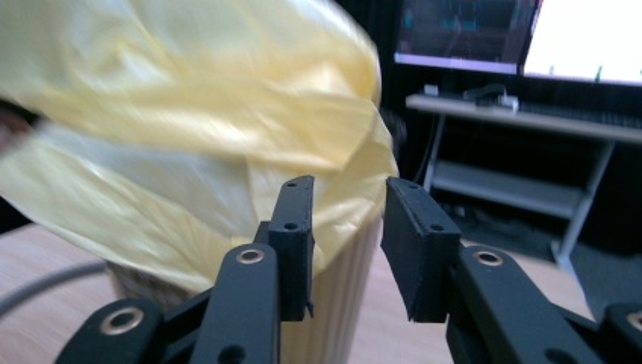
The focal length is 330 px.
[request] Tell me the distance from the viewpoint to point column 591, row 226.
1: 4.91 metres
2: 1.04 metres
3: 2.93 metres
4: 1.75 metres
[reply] 4
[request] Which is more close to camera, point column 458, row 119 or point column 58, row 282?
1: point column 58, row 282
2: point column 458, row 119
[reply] 1
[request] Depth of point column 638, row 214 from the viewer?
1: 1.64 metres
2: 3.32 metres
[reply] 1
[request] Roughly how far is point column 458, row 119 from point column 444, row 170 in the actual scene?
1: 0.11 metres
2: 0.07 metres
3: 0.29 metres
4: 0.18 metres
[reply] 3
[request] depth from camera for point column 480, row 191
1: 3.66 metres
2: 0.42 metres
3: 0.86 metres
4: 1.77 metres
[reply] 4
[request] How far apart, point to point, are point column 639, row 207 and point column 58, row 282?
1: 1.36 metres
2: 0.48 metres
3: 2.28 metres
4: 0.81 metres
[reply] 3
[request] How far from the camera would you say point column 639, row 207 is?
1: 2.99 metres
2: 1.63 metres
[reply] 2
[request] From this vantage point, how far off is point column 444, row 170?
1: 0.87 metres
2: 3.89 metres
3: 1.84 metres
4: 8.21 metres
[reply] 3
